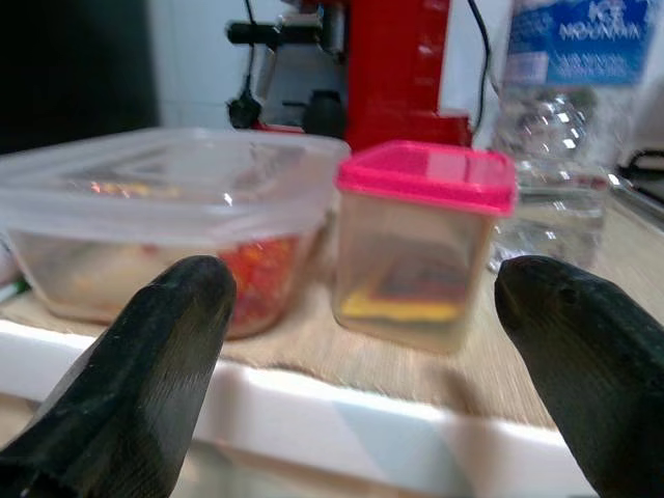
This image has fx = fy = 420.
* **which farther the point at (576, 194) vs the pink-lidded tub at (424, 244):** the point at (576, 194)
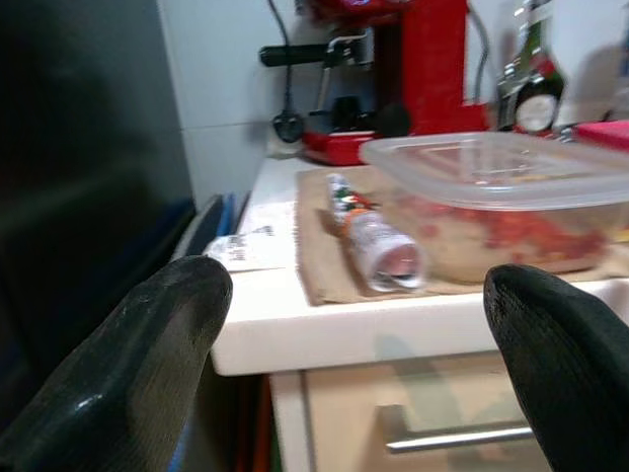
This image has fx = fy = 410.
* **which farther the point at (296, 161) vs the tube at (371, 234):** the point at (296, 161)
